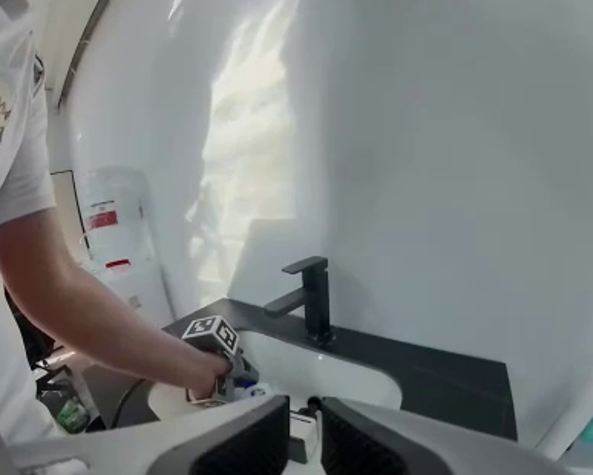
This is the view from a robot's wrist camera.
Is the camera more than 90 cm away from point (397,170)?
No.
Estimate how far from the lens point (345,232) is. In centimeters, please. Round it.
Approx. 48 cm.
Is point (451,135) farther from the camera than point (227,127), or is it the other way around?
Point (227,127).
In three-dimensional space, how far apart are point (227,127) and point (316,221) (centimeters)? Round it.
Approx. 37 cm.
